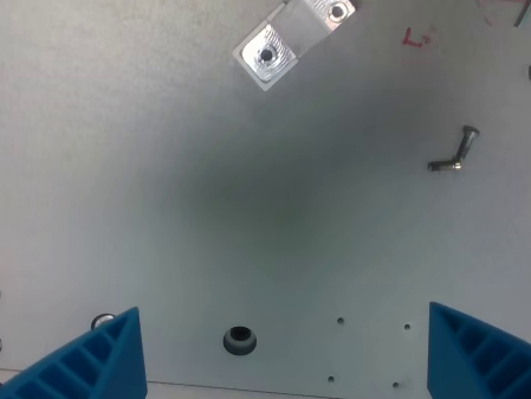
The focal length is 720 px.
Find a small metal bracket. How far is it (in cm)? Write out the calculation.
Pixel: (303, 21)
Edges: (275, 10), (309, 48)
Size in the image = √((309 - 275)² + (48 - 10)²) = 51 px
Physical size ≈ 2.1 cm
Distance from the camera = focal length × physical size / size in the image = 720 × 2.1 / 51 = 29.6 cm
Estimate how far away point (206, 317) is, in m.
0.381
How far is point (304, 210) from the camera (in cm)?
35.8
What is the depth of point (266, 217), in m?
0.359
